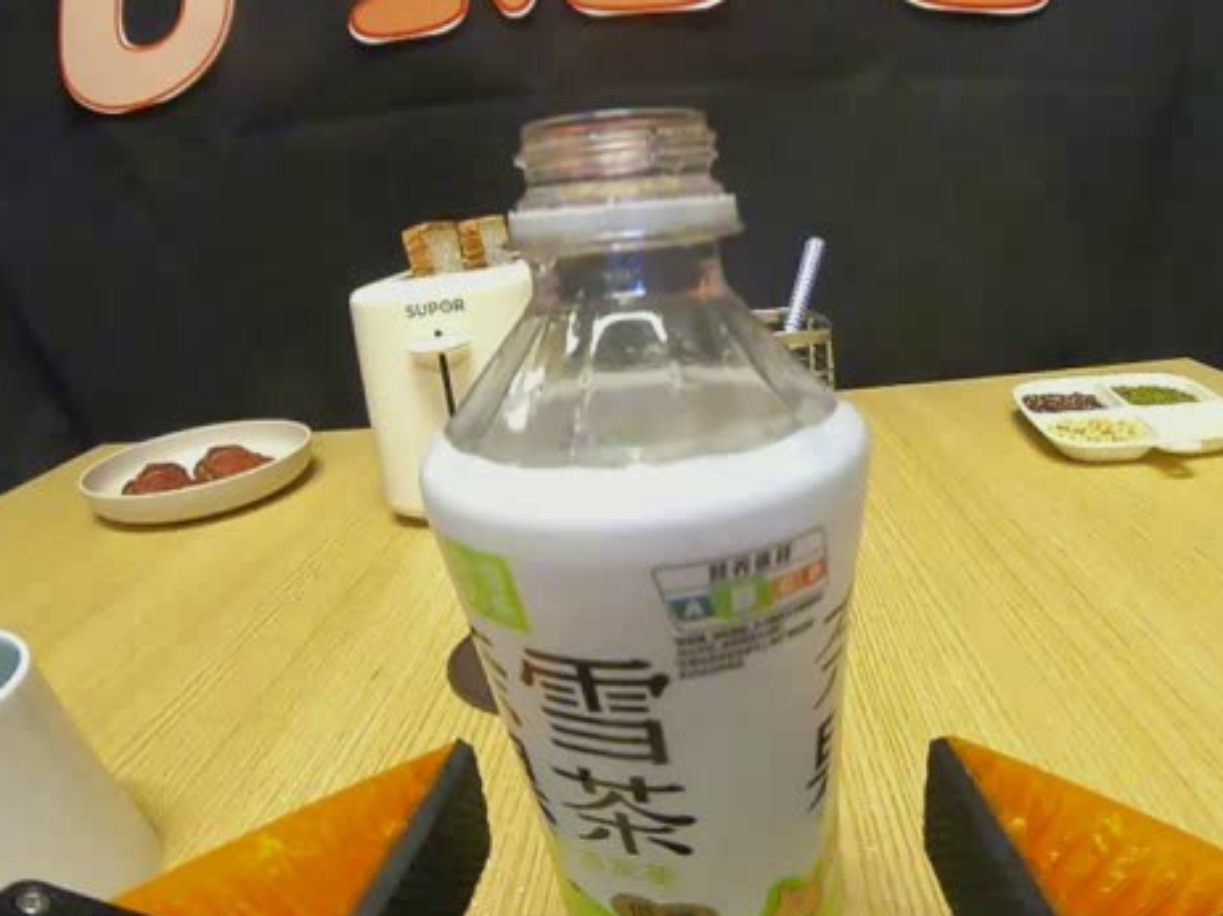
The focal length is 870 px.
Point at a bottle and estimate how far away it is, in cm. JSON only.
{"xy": [644, 459], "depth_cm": 10.5}
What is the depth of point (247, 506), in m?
0.578
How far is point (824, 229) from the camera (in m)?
0.742
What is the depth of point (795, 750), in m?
0.121
